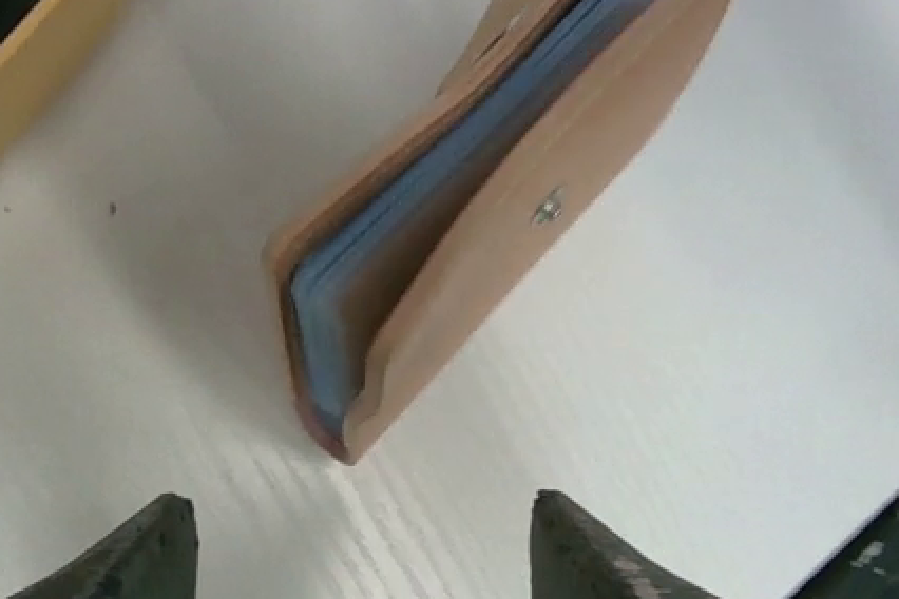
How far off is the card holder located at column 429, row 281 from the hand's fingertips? about 41 millimeters
